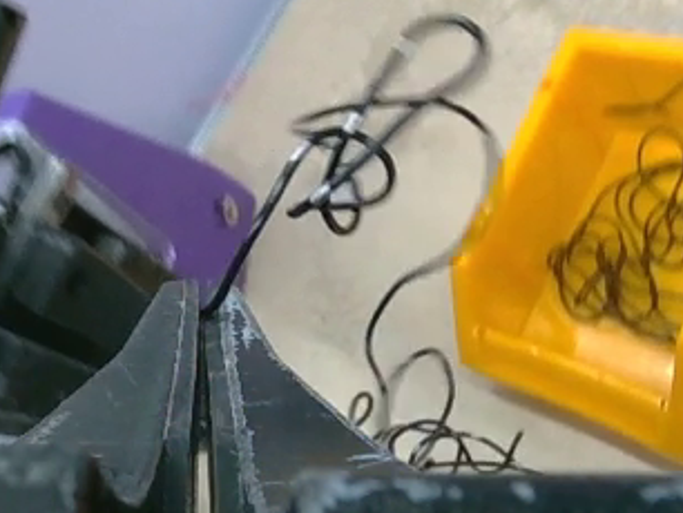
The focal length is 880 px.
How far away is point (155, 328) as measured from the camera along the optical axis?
0.116 metres

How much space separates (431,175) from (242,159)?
0.557ft

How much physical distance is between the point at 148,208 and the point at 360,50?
8.32 inches

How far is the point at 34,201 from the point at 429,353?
327 mm

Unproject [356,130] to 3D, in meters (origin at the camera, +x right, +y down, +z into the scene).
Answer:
(0.009, -0.090, 0.627)

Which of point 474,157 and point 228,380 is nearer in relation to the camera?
point 228,380

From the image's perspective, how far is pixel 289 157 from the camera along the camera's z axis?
0.652 meters

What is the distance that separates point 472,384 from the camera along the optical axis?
50.6cm

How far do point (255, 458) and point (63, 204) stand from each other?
0.192 m

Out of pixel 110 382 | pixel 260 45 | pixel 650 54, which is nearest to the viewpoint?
pixel 110 382

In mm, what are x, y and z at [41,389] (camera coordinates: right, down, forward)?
(-82, 37, 234)

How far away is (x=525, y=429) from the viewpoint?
1.578ft

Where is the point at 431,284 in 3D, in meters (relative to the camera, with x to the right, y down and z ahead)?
(0.053, 0.016, 0.545)

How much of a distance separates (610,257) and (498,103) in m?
0.137

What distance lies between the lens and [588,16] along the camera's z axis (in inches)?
22.25

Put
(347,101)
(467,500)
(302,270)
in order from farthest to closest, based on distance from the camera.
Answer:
(347,101)
(302,270)
(467,500)

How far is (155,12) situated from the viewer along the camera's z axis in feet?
2.315

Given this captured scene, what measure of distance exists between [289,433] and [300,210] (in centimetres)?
54.1

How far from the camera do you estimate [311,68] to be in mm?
680

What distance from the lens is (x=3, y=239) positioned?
0.229m

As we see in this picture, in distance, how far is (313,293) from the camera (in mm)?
588

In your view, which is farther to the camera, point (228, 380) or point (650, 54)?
point (650, 54)

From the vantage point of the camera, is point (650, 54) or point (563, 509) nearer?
point (563, 509)
